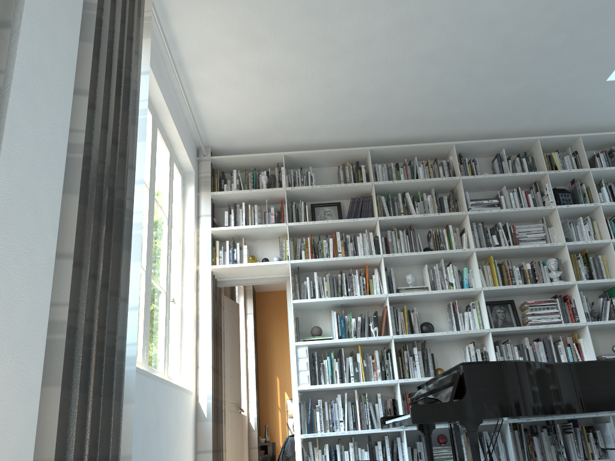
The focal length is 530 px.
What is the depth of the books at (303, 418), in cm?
449.6
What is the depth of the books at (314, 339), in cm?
474.3
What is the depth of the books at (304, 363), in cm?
461.6
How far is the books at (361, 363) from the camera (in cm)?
465.6
